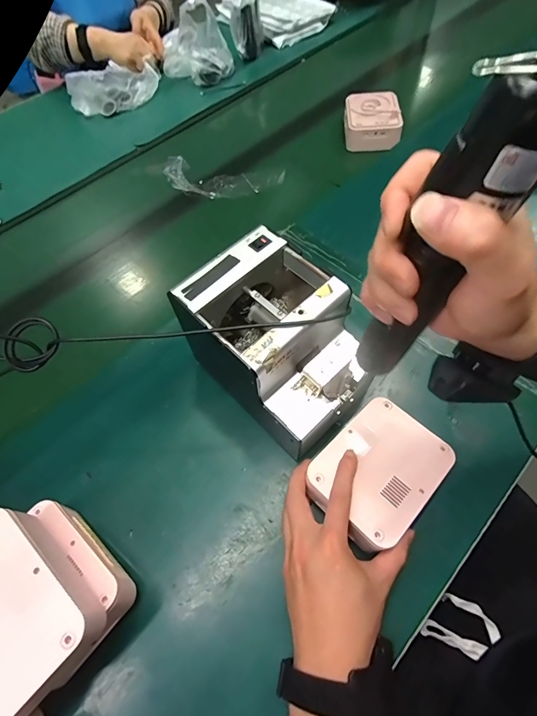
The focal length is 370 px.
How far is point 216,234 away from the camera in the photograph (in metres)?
0.667

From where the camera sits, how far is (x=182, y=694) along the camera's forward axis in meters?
0.325

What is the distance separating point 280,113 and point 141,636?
124.0cm

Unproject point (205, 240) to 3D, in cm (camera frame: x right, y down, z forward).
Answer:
(-11.6, -21.5, 67.0)

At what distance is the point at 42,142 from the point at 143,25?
39.9 cm

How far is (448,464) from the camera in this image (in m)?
0.356

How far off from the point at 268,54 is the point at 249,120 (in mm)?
156

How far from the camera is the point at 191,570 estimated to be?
36.4 centimetres

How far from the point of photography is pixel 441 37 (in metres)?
1.204

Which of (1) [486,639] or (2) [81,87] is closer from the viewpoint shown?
(1) [486,639]

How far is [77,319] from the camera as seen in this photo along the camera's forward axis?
27.12 inches

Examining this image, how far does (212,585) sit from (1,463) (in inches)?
12.21

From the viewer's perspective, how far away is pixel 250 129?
1061 mm

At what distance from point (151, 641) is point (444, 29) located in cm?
169.9

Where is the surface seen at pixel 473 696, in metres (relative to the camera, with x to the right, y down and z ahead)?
(0.198, 0.326, 0.353)

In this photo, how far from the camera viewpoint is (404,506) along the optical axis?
33.0 cm

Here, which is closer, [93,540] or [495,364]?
[495,364]

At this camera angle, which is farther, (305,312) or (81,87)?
(81,87)

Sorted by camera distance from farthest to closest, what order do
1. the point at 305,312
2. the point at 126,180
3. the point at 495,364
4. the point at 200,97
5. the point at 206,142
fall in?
the point at 206,142, the point at 200,97, the point at 126,180, the point at 305,312, the point at 495,364

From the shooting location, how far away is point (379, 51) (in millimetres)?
1108

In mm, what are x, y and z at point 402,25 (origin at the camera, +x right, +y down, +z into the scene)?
(403, -998, 1101)

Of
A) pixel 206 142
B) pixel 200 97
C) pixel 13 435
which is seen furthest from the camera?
pixel 206 142

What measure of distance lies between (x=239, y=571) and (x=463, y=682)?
0.246 metres
